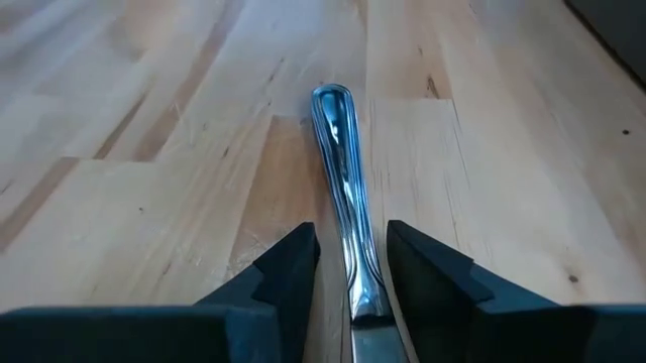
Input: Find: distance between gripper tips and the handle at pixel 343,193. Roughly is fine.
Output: About 0.02 m from the handle at pixel 343,193.
